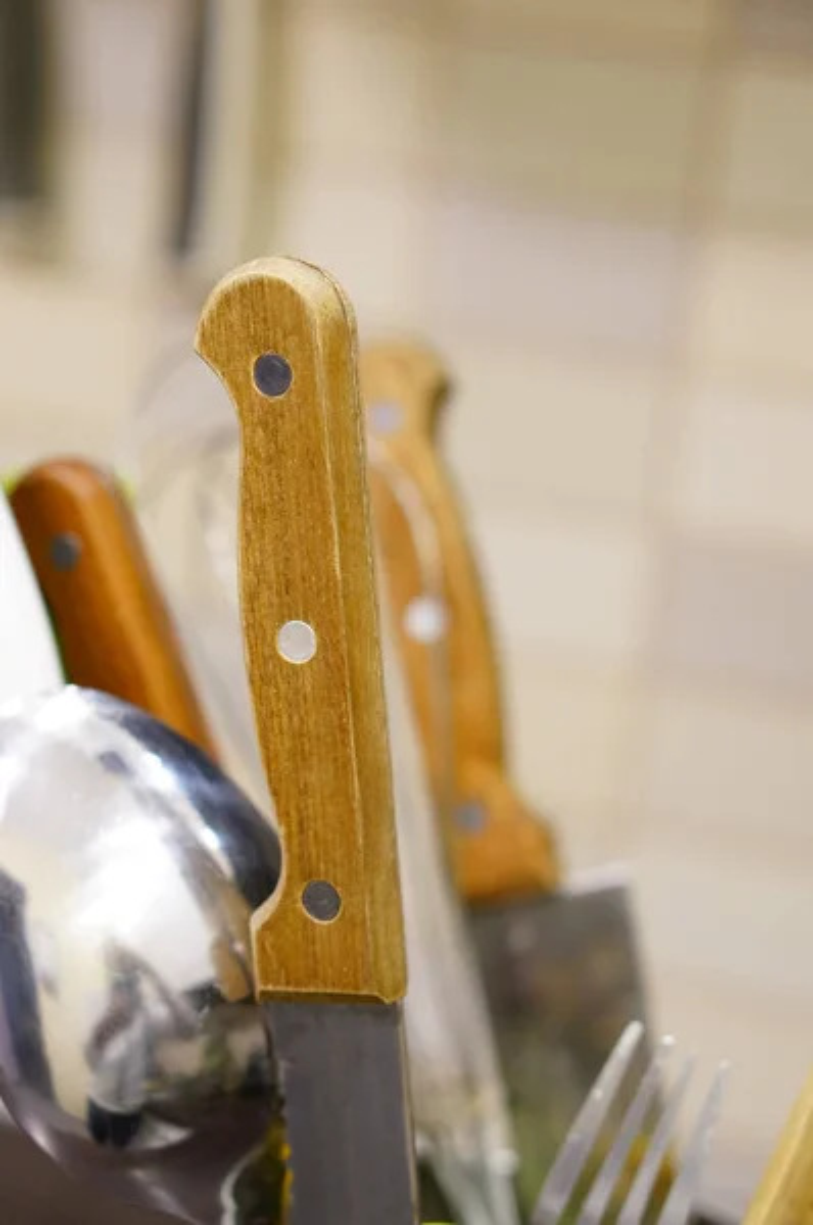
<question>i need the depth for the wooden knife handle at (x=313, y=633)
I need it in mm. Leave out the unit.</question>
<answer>361</answer>
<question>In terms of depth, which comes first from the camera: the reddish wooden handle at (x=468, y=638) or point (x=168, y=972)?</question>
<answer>point (x=168, y=972)</answer>
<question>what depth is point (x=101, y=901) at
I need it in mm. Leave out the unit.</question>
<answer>372</answer>
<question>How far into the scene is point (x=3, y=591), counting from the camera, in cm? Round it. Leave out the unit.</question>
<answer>41</answer>
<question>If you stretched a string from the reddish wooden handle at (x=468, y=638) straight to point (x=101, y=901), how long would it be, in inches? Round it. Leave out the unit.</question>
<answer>6</answer>
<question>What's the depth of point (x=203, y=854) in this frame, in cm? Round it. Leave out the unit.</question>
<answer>38</answer>
